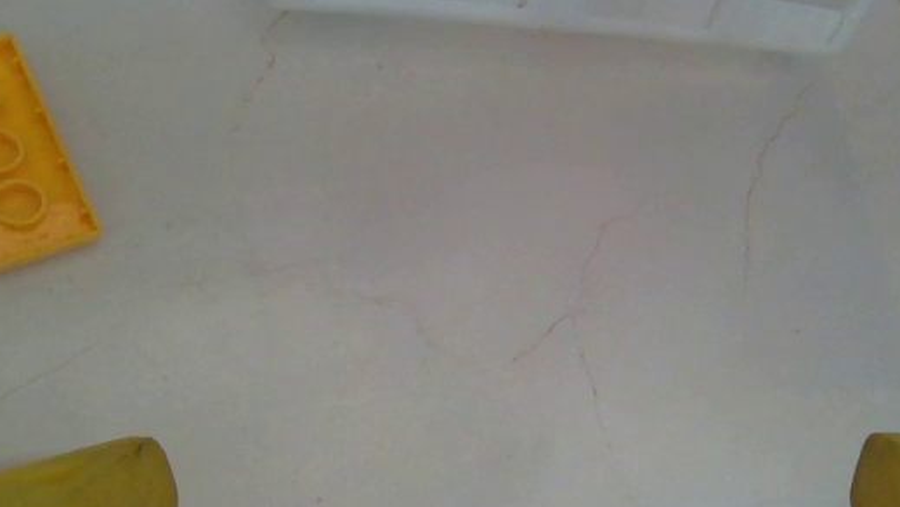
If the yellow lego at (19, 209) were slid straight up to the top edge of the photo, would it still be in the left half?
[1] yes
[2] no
1
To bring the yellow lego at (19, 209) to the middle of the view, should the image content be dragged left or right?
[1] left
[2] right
2
